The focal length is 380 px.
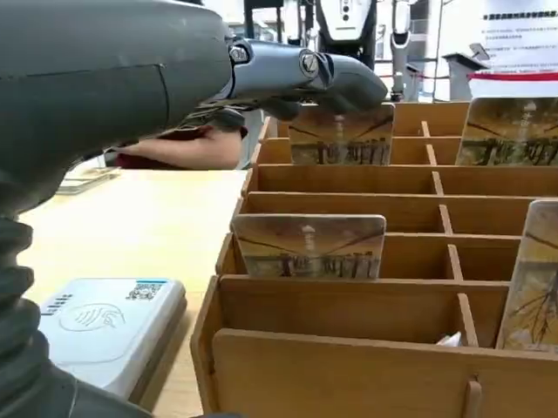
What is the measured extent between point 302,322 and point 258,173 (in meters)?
0.090

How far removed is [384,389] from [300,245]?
59 millimetres

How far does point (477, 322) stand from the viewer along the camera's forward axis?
0.142 m

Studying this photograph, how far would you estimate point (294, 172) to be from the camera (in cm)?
20.6

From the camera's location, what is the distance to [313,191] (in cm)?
20.8

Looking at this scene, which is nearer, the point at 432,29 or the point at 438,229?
the point at 438,229

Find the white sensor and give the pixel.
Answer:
(112, 326)

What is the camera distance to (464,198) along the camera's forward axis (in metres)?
0.170

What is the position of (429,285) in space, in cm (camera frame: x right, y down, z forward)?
(5.7, 2.9, 13.9)

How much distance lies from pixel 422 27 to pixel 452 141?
19.143ft

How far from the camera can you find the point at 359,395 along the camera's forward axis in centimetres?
13.2

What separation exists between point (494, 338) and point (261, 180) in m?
0.135

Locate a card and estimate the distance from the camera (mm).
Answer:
(342,134), 189 mm

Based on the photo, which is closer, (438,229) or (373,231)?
(373,231)

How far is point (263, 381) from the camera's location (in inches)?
5.46

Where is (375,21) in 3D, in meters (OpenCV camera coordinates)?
(0.483, -0.941, 1.848)

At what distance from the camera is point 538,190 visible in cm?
18.3

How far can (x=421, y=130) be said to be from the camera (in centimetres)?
22.3

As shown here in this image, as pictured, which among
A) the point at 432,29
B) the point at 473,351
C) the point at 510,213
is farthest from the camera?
the point at 432,29
